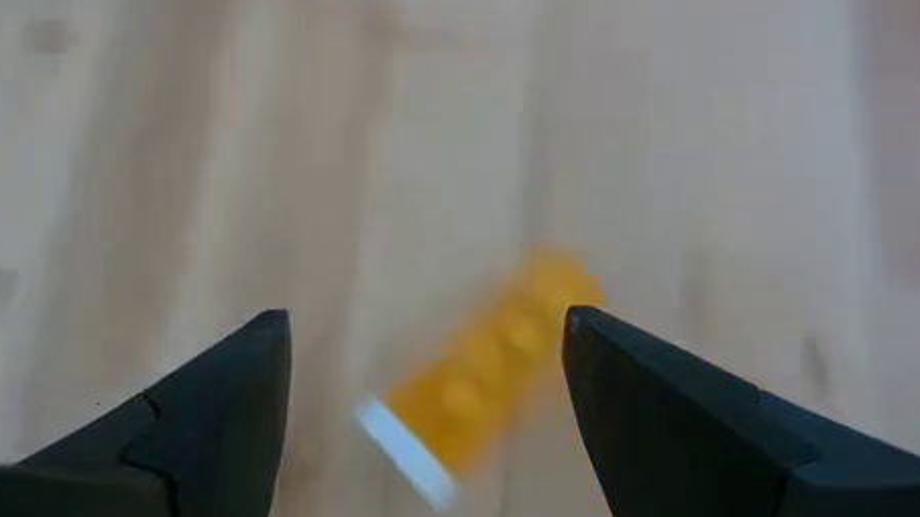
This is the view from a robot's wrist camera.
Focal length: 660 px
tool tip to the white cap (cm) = 6
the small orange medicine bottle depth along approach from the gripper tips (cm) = 5
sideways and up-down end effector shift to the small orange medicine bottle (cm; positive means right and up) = [+2, -4]
